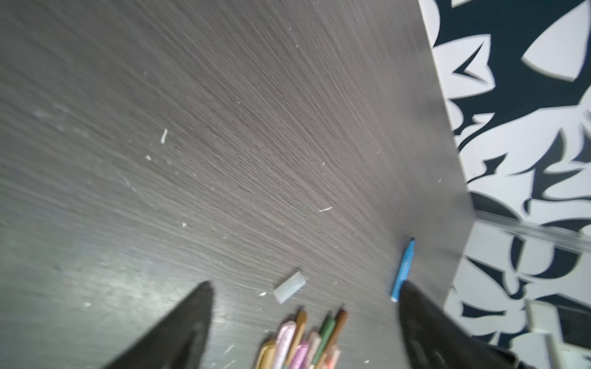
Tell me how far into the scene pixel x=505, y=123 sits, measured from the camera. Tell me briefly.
The distance from the camera to pixel x=505, y=123 is 446 millimeters.
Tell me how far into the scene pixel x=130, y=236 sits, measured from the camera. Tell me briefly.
The distance from the camera to pixel x=130, y=236 is 150 millimeters.
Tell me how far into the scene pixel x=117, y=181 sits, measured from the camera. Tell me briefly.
The distance from the camera to pixel x=117, y=181 is 141 millimeters.
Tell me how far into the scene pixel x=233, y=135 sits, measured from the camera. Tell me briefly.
The distance from the camera to pixel x=233, y=135 is 183 millimeters.
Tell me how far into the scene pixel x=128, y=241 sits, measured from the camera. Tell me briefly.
The distance from the camera to pixel x=128, y=241 is 149 millimeters.
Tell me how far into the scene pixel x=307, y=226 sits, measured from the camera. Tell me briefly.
The distance from the camera to pixel x=307, y=226 is 253 millimeters.
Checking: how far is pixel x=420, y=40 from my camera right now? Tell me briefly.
From where the picture was taken, pixel x=420, y=40 is about 345 millimeters away.
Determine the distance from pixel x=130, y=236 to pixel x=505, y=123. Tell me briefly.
The actual distance between pixel x=130, y=236 and pixel x=505, y=123 is close to 658 millimeters.
